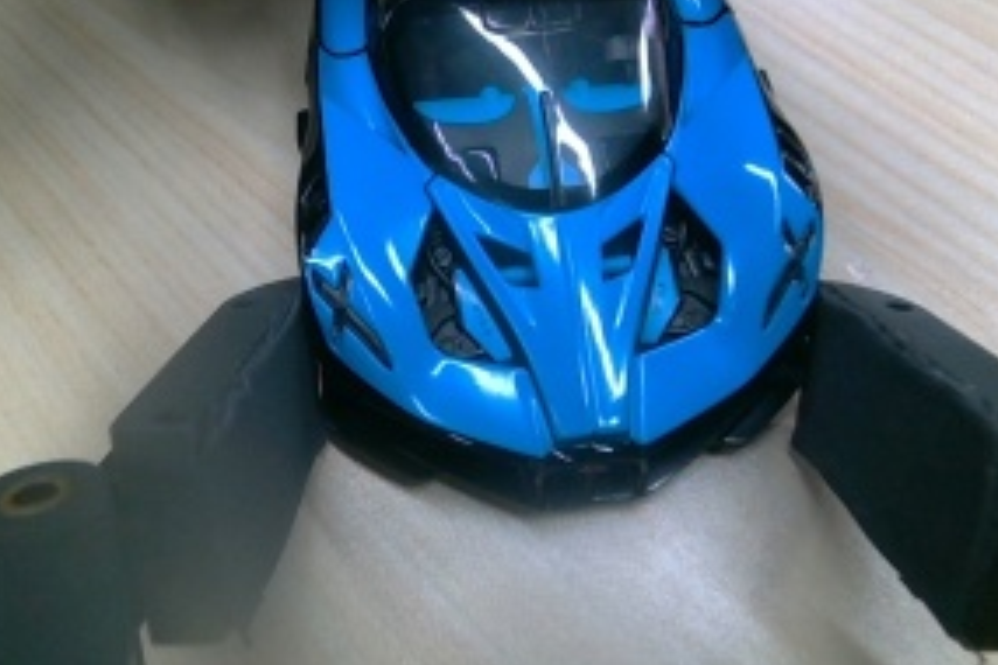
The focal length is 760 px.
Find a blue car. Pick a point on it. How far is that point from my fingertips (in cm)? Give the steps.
Where the fingertips would meet: at (552, 330), depth ~ 11.2 cm
Blue car: at (562, 215), depth ~ 8.3 cm
Ahead = object depth - fingertip depth = 8.3 - 11.2 = -2.9 cm
Right of the fingertips ~ -0.1 cm
Down from the fingertips ~ -1.4 cm
Straight-line distance = sqrt(ahead**2 + right**2 + down**2) = sqrt((-2.9)**2 + (-0.1)**2 + (-1.4)**2) = 3.2 cm
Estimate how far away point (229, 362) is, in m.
0.07
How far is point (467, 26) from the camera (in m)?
0.09
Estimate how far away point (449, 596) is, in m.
0.09
